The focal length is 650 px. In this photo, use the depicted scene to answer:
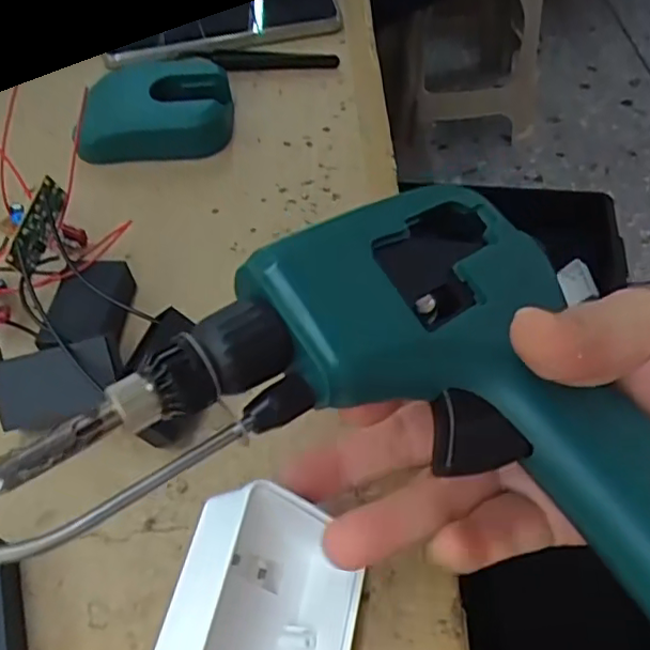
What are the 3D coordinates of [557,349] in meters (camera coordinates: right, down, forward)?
(0.058, 0.006, 0.161)

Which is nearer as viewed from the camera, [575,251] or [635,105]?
[575,251]

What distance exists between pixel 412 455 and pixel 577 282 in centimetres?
120.0

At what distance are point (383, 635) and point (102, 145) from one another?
0.302m

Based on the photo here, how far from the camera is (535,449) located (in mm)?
181

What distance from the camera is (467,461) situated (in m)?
0.177

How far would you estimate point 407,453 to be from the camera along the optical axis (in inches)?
8.41

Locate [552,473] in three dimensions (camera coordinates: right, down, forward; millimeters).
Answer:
(64, 42, 182)

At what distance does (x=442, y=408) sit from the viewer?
18.1 centimetres

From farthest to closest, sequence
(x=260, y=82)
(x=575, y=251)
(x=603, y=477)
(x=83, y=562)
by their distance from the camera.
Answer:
(x=575, y=251), (x=260, y=82), (x=83, y=562), (x=603, y=477)

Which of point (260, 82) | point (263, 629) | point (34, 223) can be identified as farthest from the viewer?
point (260, 82)

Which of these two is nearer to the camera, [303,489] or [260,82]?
[303,489]

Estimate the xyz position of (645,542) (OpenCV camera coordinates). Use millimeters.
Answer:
(86, 59, 174)

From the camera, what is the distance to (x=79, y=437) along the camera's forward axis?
14.9cm

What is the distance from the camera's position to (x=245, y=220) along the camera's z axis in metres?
0.342

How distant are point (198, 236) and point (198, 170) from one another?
0.173 feet

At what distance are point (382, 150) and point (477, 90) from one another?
4.441 ft

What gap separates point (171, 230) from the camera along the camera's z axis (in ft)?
1.103

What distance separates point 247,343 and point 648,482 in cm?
11.7

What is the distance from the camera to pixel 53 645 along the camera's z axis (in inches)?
8.68

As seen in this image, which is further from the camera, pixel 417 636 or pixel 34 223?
pixel 34 223

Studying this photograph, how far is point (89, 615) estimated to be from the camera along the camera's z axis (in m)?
0.226
